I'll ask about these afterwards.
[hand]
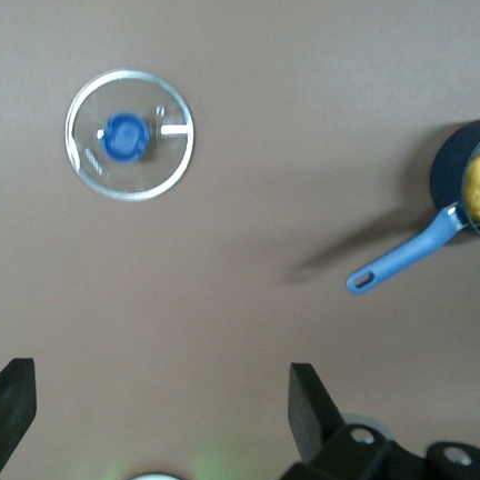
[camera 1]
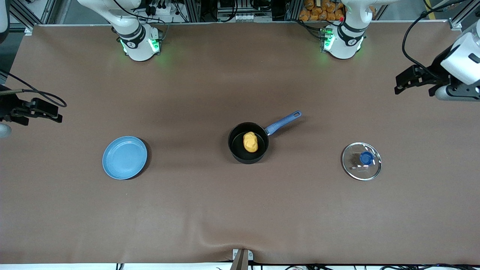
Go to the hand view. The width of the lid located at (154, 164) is 0.175m.
